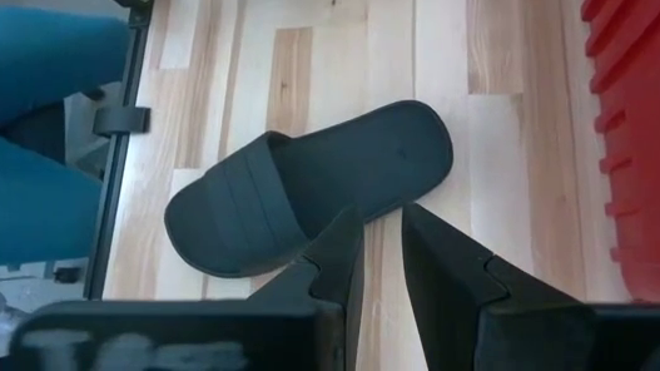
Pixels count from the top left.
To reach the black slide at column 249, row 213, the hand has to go left.
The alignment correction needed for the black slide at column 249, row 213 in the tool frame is 7.9 centimeters to the left and 9.1 centimeters down.
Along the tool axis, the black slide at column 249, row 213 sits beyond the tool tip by 16.1 centimeters.
